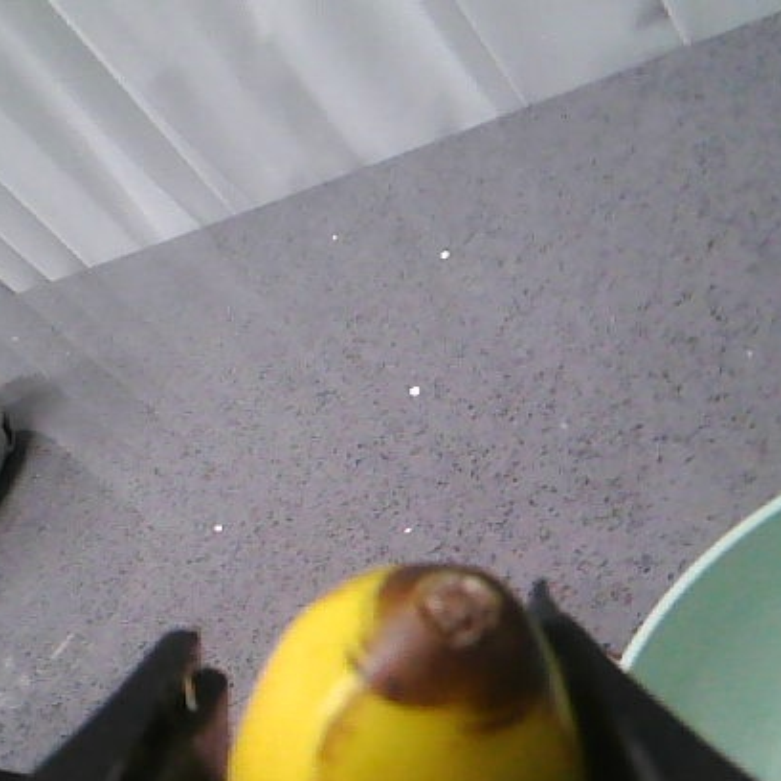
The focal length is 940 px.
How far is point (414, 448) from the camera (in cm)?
50.8
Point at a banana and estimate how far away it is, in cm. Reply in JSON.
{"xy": [406, 760], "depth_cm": 7.4}
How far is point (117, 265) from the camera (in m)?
0.999
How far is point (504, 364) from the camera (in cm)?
50.7
